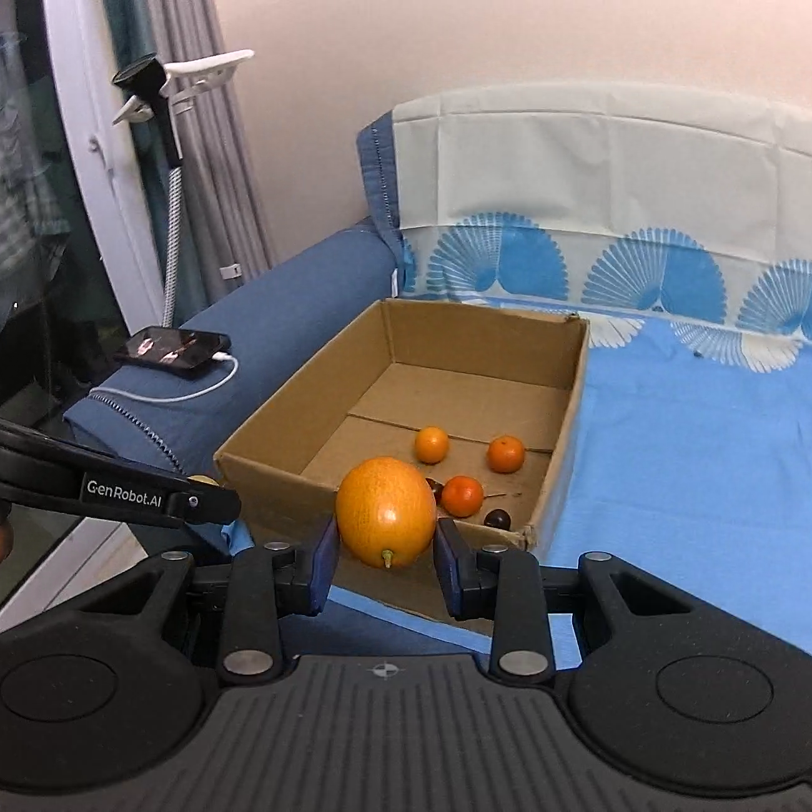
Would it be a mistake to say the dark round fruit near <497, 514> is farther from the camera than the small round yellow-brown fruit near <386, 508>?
no
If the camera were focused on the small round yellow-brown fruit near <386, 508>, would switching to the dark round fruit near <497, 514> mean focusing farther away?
yes
